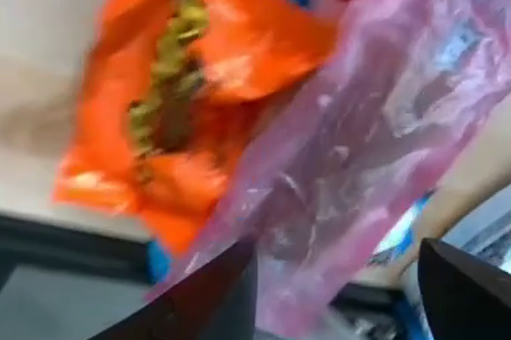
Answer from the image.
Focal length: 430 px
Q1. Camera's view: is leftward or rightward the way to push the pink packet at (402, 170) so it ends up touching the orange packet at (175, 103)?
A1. leftward

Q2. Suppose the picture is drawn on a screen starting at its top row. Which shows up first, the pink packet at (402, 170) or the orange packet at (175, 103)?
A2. the orange packet

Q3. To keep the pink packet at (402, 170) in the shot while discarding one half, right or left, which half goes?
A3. left

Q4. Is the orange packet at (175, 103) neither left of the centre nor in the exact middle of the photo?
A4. no

